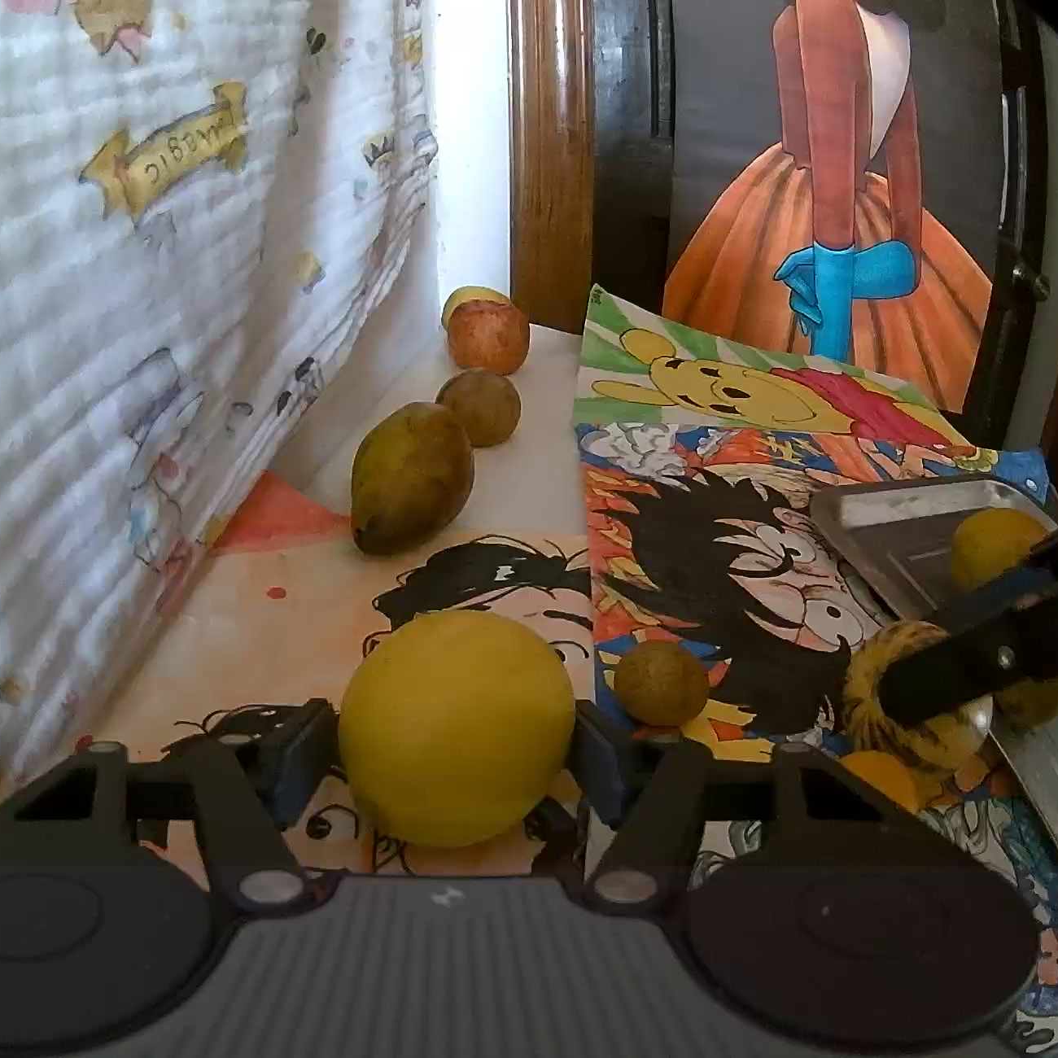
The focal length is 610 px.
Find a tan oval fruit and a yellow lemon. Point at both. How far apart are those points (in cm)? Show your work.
Tan oval fruit: pixel (482, 398), depth ~ 32.5 cm
Yellow lemon: pixel (459, 714), depth ~ 11.7 cm
Difference in the image plane ~ 12.2 cm
Depth difference = 32.5 - 11.7 = 20.8 cm
Straight-line distance = sqrt(difference in the image plane**2 + depth difference**2) = sqrt(12.2**2 + 20.8**2) = 24.1 cm
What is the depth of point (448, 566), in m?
0.242
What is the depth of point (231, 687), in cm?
18.1
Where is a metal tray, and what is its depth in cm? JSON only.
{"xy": [893, 531], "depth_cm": 25.6}
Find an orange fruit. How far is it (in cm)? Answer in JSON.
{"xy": [880, 769], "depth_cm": 12.1}
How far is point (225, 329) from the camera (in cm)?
16.1
